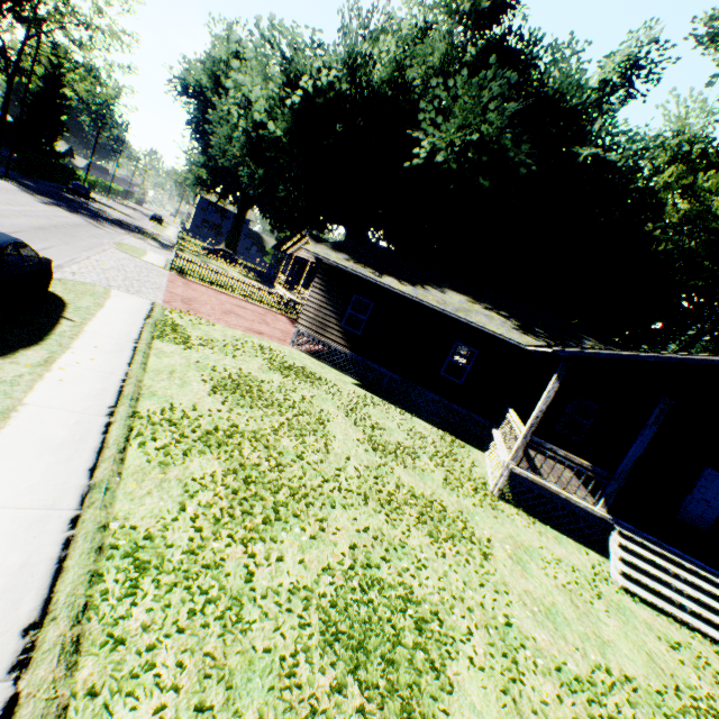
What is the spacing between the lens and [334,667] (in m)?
3.79

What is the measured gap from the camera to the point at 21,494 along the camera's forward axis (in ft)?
13.2

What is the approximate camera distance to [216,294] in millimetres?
22031

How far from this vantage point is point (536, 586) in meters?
6.92

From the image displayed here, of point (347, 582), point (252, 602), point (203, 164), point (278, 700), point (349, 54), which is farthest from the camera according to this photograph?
point (203, 164)

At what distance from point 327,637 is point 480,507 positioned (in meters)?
6.38

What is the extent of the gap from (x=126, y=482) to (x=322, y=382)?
357 inches

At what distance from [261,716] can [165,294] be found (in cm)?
1663

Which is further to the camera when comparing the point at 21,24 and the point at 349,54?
the point at 21,24

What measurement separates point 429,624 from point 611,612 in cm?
490

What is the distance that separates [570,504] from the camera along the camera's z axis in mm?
9938

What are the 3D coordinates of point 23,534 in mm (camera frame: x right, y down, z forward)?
(-3406, 1768, 3639)

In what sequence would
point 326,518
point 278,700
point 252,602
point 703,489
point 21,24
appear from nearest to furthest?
point 278,700
point 252,602
point 326,518
point 703,489
point 21,24

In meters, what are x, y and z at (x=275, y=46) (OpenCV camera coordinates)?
(-4.17, -15.60, 17.92)

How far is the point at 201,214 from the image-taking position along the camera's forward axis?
7000 centimetres

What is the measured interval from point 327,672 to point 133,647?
1.90 m

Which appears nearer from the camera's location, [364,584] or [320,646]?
[320,646]

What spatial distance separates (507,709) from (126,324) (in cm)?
1175

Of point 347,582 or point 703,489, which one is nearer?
point 347,582

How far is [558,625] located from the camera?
611 centimetres

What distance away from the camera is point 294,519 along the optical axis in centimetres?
576

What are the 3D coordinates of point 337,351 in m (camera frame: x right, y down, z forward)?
(-1.03, -0.40, 16.97)

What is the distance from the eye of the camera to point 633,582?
8.52m
